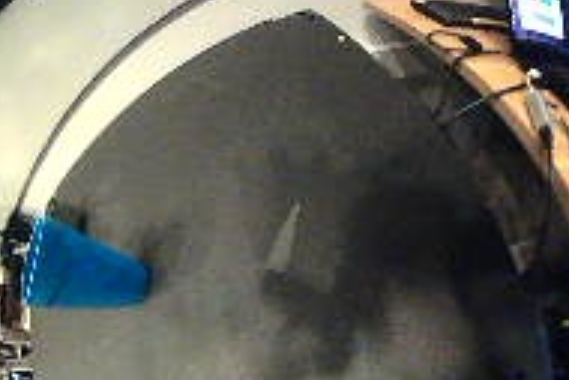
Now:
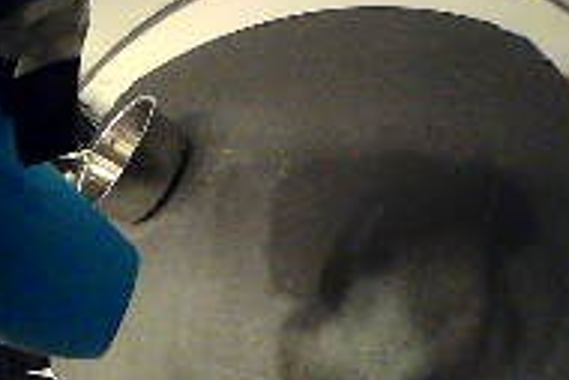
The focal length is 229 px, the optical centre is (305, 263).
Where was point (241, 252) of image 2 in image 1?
hidden
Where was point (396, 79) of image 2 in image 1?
[178, 114]
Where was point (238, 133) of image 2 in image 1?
[103, 195]
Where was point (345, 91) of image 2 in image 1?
[151, 140]
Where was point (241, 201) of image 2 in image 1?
[103, 234]
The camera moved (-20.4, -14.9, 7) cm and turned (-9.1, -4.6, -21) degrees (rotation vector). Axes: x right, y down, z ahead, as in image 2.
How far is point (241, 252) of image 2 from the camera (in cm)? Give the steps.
Same point in image 1: hidden, so can't triangulate
Depth ≈ 23.3 cm
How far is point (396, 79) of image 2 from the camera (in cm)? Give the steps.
Same point in image 1: (178, 114)
Lens distortion: too large to triangulate
Depth ≈ 23.1 cm
